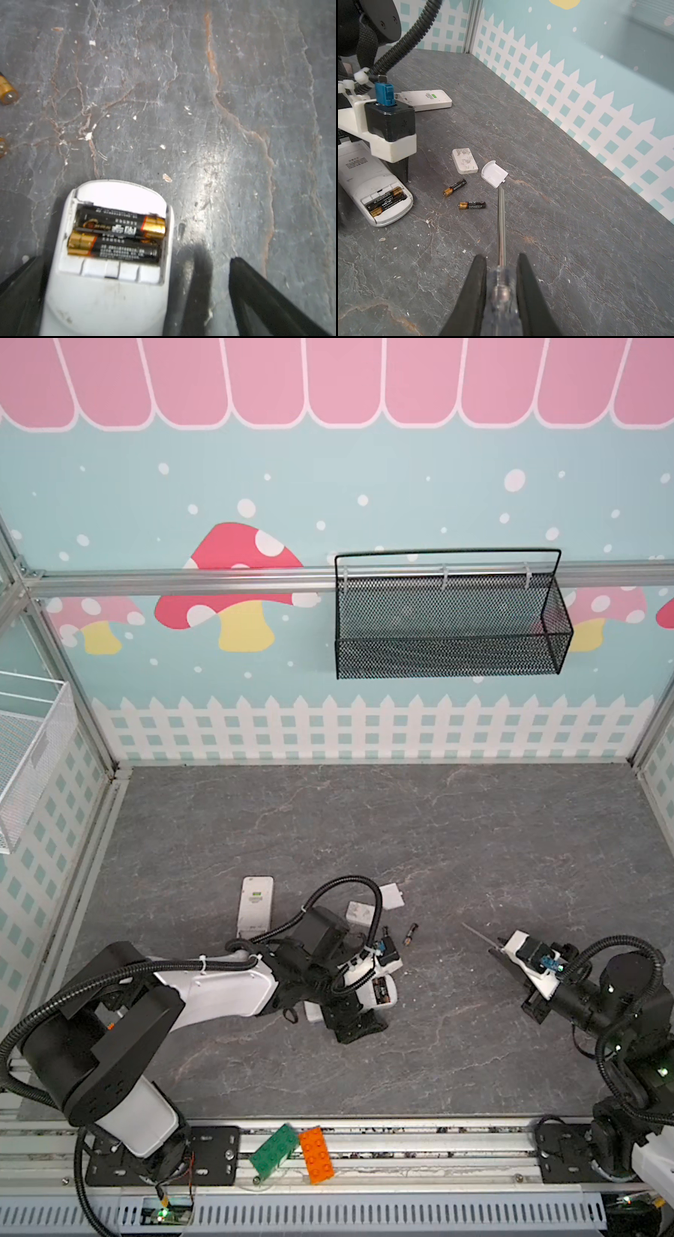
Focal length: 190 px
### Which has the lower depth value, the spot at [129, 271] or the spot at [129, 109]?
the spot at [129, 271]

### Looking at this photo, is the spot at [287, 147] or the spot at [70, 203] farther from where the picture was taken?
the spot at [287, 147]

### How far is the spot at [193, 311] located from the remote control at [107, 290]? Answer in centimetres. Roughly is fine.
5 cm

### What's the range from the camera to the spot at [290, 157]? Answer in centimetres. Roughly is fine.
15 cm

